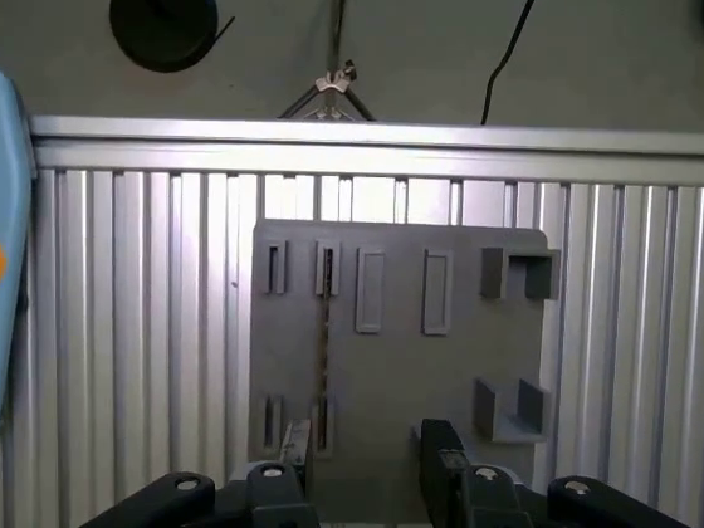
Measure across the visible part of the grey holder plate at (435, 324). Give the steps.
Real size ≈ 21.3 cm
Edge pixels: (397, 520), (407, 225)
Size in pixels = √((407 - 397)² + (520 - 225)²) = 295 px
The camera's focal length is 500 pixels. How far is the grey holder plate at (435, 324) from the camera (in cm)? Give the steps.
Distance = focal length · real size / size in pixels = 500 · 21.3 / 295 = 36.1 cm
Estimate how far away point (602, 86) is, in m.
1.15
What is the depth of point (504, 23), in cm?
112.5
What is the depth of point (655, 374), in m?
0.36
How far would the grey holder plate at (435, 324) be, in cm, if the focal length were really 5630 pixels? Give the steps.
Distance = focal length · real size / size in pixels = 5630 · 21.3 / 295 = 406.5 cm
